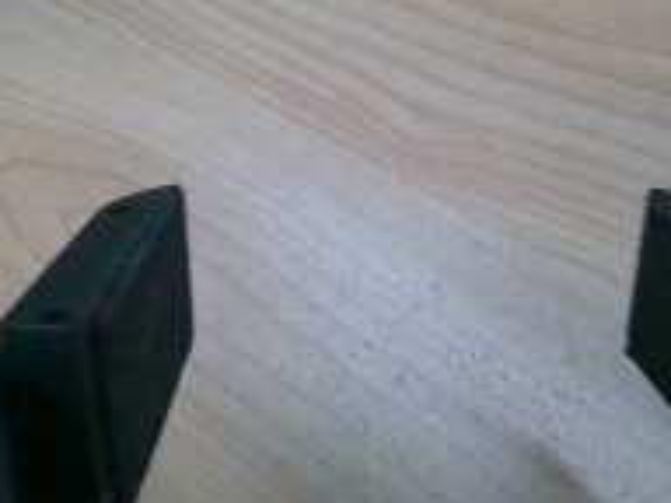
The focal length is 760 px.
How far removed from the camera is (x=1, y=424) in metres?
0.063

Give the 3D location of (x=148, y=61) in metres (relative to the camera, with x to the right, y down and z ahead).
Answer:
(-0.044, -0.045, 0.177)

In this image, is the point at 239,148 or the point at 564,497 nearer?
the point at 564,497

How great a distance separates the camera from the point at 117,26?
18.5cm

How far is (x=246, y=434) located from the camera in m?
0.124

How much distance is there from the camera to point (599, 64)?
17.1cm

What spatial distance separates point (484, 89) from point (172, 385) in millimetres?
105

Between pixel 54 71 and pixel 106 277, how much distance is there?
0.382 ft

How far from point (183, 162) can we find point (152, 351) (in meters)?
0.079

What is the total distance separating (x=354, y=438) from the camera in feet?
0.405

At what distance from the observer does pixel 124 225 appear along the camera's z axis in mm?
90

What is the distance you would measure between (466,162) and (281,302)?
0.161ft

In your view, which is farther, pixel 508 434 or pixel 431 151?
pixel 431 151

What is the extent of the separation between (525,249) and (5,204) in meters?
0.104

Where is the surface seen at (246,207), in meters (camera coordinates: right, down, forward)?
(-0.018, -0.009, 0.151)

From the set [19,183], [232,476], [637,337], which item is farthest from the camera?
[19,183]

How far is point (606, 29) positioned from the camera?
17.8 cm

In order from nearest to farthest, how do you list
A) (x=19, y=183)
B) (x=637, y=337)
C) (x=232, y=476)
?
(x=637, y=337) < (x=232, y=476) < (x=19, y=183)

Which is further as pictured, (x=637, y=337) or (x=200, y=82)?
(x=200, y=82)

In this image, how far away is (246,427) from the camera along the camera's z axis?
0.125m

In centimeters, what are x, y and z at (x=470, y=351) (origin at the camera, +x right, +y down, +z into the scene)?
(2.3, 1.7, 13.1)

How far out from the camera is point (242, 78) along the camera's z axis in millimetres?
172

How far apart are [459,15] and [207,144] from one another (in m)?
0.071
